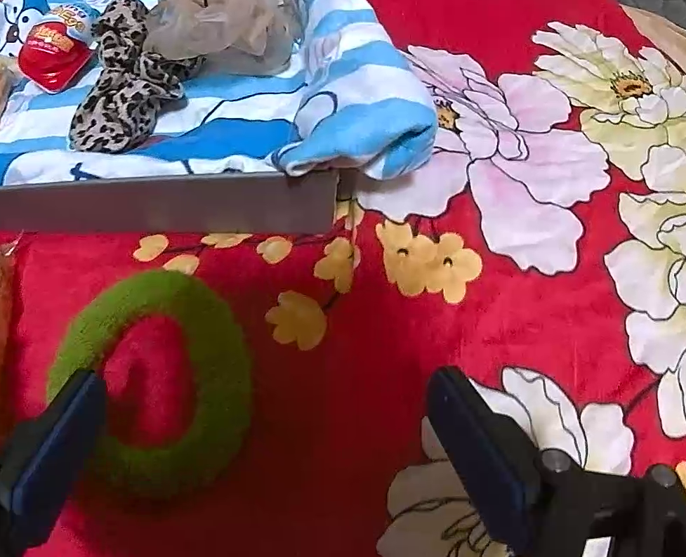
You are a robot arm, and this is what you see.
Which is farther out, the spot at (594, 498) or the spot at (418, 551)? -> Probably the spot at (418, 551).
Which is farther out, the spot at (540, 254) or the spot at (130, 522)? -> Probably the spot at (540, 254).
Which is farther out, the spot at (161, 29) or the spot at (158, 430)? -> Probably the spot at (161, 29).
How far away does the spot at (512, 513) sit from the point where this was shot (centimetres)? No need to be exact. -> About 7cm from the camera.
